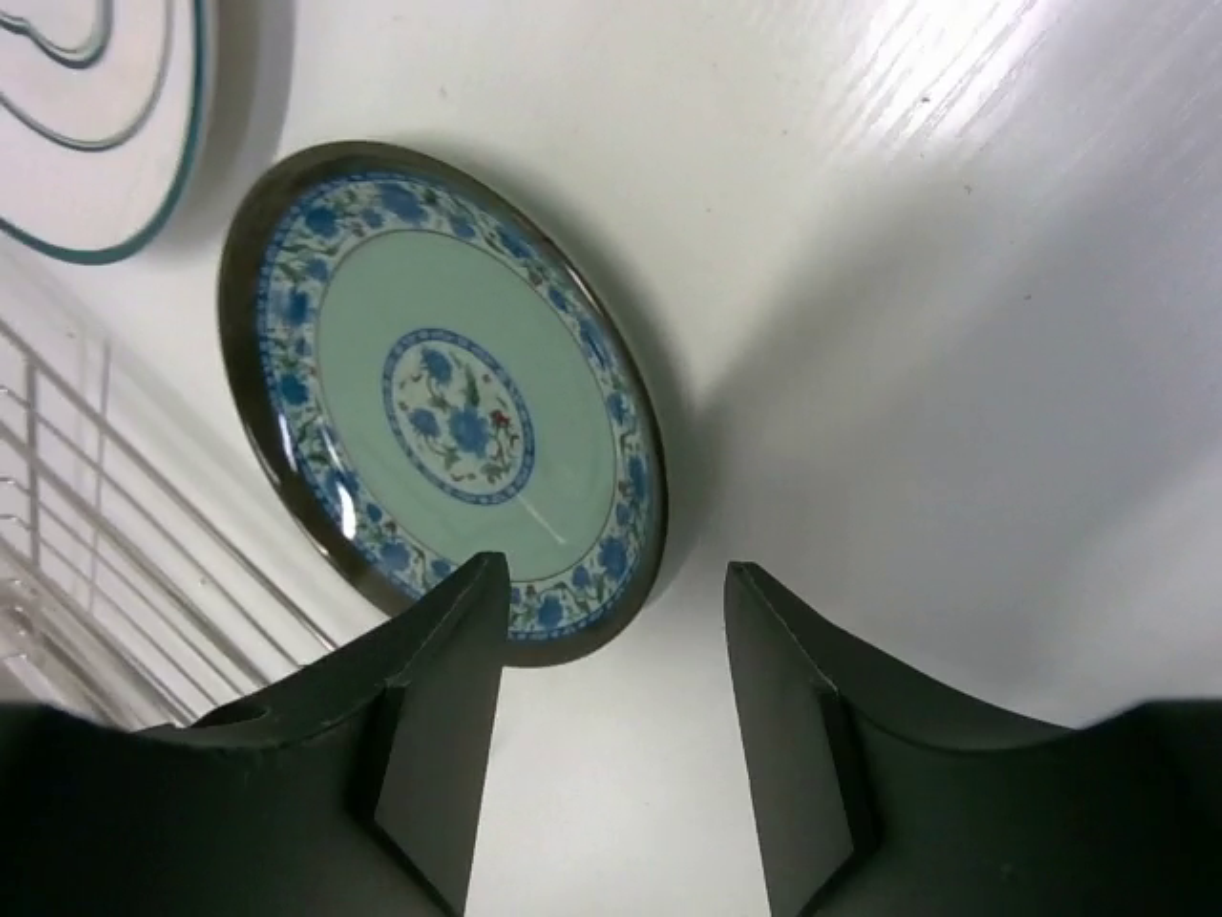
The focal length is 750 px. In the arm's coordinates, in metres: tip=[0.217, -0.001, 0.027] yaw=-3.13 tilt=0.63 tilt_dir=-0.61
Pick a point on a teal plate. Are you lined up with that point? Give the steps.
Teal plate: at (443, 402)
Spot straight below the gripper: (703, 481)
Offset right in the picture ≈ -0.078 m
Offset up in the picture ≈ 0.006 m
Picture right, in the arm's axes = (cos(yaw), sin(yaw)) = (cos(-3.13), sin(-3.13)) = (-1.000, -0.012)
Picture up, in the arm's axes = (-sin(yaw), cos(yaw)) = (0.012, -1.000)
Move = offset right × picture right + offset up × picture up = -0.078 × (-1.000, -0.012) + 0.006 × (0.012, -1.000) = (0.078, -0.005) m
Target = tip + move = (0.217, -0.001) + (0.078, -0.005) = (0.295, -0.006) m
Length of the move = √(0.078² + (-0.005)²) = 0.078 m
Lined up (within 0.02 m)? 0.078 ≥ 0.02, so no
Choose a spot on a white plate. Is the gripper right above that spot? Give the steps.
White plate: at (104, 77)
Spot straight below the gripper: (703, 481)
Offset right in the picture ≈ -0.193 m
Offset up in the picture ≈ 0.086 m
Picture right, in the arm's axes = (cos(yaw), sin(yaw)) = (cos(-3.13), sin(-3.13)) = (-1.000, -0.012)
Picture up, in the arm's axes = (-sin(yaw), cos(yaw)) = (0.012, -1.000)
Move = offset right × picture right + offset up × picture up = -0.193 × (-1.000, -0.012) + 0.086 × (0.012, -1.000) = (0.194, -0.084) m
Target = tip + move = (0.217, -0.001) + (0.194, -0.084) = (0.411, -0.085) m
Length of the move = √(0.194² + (-0.084)²) = 0.211 m
Lined up (within 0.02 m)? 0.211 ≥ 0.02, so no
